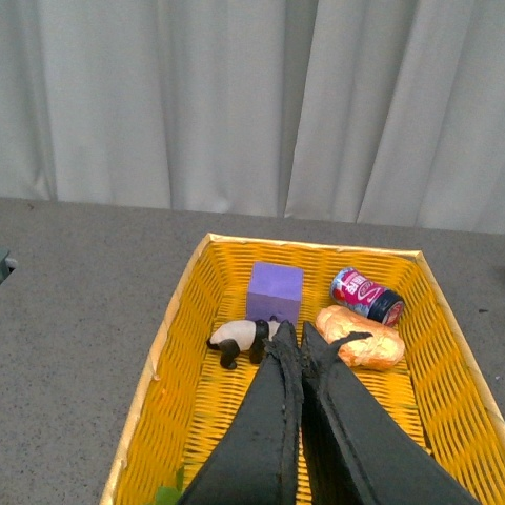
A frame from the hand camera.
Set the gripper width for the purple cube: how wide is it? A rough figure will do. around 6cm
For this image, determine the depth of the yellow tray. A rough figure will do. around 40cm
